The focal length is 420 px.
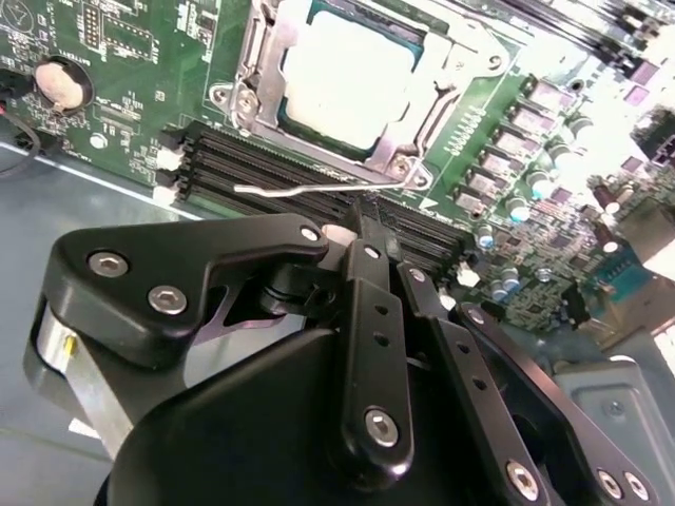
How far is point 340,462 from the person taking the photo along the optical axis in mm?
60

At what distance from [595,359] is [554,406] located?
137mm

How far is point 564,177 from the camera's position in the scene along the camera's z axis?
0.582 ft

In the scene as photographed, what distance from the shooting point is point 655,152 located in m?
0.155

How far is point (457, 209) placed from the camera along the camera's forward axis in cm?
19.5

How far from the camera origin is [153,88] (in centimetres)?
17.7

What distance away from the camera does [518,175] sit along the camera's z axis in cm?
18.0

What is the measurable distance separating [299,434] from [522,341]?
0.209 m

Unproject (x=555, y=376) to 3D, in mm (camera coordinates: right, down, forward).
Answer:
(101, 58, 190)

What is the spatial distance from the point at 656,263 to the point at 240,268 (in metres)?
0.165

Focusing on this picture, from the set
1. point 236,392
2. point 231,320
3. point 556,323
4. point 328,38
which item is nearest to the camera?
point 236,392

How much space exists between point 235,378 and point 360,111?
0.407ft

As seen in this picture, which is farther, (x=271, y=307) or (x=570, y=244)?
(x=570, y=244)

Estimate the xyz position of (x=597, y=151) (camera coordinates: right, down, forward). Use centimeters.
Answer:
(10.6, -4.0, 16.8)

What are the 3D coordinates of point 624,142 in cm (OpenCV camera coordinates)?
(11.5, -4.3, 16.4)

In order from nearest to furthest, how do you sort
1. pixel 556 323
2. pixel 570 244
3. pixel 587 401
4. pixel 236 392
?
pixel 236 392 < pixel 587 401 < pixel 570 244 < pixel 556 323

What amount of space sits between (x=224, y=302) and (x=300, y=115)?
9.9 cm

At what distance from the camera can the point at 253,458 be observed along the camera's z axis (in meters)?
0.057

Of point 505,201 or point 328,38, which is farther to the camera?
point 505,201

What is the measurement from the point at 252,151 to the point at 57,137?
0.096 metres

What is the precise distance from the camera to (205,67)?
0.169 meters

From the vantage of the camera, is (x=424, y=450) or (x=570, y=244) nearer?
(x=424, y=450)

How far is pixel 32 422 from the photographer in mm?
128
